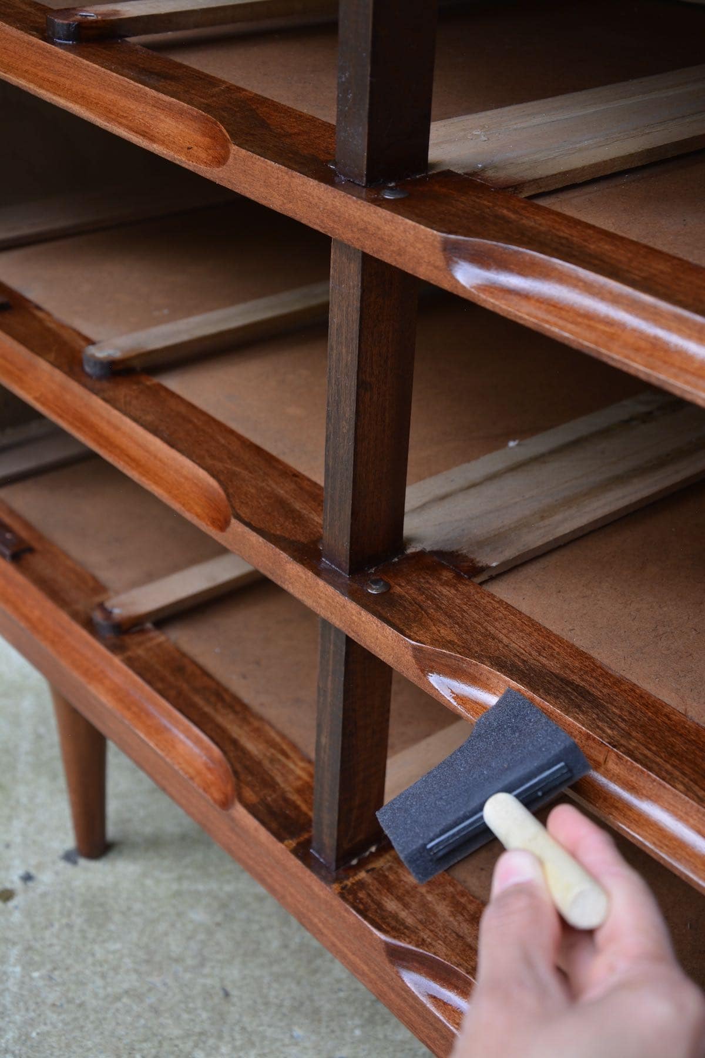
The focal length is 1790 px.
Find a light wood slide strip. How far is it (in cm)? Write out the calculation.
Position in the image: (208, 331)
Endpoints: (84, 365), (326, 300)
Span in the image = √((326 − 84)² + (365 − 300)²) = 251 px
True span ≈ 11.3 cm
Distance = focal length × true span / span in the image = 1790 × 11.3 / 251 = 80.6 cm
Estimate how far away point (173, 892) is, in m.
1.003
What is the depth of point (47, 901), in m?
0.994
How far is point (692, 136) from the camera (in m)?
0.598
